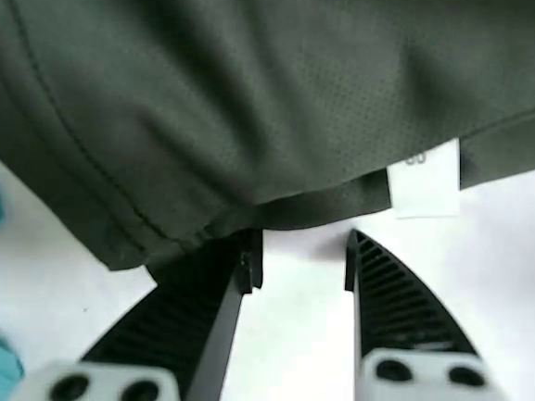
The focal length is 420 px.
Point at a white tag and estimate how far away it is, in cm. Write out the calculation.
Pixel: (426, 180)
Edges: (389, 180), (459, 178)
Apparent size = √((459 − 389)² + (180 − 178)²) = 70 px
Real size ≈ 1.8 cm
Distance = focal length × real size ÷ apparent size = 420 × 1.8 ÷ 70 = 10.8 cm
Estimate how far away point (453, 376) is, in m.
0.07
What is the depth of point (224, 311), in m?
0.10
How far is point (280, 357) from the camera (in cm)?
14.0
